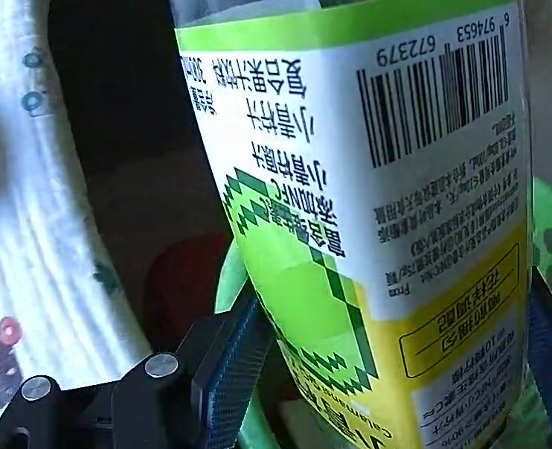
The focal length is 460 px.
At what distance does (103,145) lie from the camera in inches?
39.07

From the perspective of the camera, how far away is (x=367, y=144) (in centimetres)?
6.2

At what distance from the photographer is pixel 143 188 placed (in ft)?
3.48

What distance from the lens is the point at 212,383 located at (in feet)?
0.28

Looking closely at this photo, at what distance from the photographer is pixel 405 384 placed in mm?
82

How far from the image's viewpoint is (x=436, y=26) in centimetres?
5.8

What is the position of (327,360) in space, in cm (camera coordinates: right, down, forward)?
(1.0, 2.8, 9.2)

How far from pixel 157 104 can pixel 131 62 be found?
0.15 m

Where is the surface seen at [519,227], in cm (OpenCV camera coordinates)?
(4.7, 0.2, 8.1)

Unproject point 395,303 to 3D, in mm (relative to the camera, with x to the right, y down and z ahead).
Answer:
(19, 13, 73)

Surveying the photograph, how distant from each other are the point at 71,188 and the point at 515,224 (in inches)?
6.97

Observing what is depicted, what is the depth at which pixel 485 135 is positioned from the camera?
2.69 inches

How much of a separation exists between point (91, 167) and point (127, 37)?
355 millimetres

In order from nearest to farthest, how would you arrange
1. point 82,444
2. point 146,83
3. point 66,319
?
1. point 82,444
2. point 66,319
3. point 146,83

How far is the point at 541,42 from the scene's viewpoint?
2.01 m

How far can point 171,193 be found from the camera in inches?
42.13

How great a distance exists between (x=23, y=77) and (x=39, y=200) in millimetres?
79

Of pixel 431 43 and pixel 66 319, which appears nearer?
pixel 431 43

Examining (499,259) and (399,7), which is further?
(499,259)

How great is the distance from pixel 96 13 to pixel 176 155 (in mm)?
464

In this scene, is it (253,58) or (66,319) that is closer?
(253,58)

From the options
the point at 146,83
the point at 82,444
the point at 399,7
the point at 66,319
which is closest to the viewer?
the point at 399,7

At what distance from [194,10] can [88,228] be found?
132 millimetres
